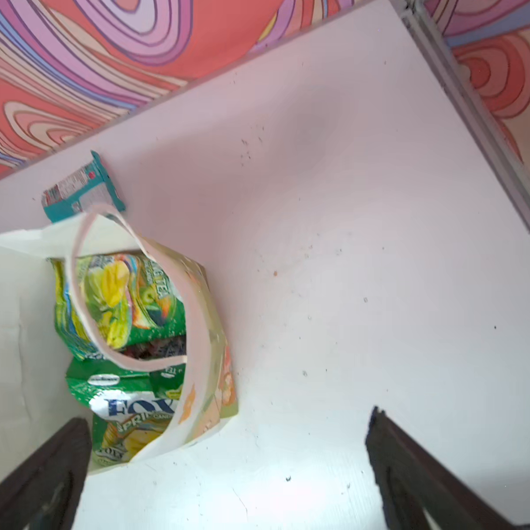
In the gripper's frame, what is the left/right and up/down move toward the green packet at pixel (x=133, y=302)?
Go 9.4 cm to the left and 7.3 cm down.
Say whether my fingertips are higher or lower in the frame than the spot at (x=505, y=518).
The fingertips are higher in the frame.
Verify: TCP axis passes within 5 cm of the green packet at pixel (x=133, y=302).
nope
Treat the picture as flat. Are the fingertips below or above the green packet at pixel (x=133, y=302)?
In the picture, the fingertips are below the green packet at pixel (x=133, y=302).
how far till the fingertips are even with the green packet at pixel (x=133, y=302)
18.2 cm from the fingertips.
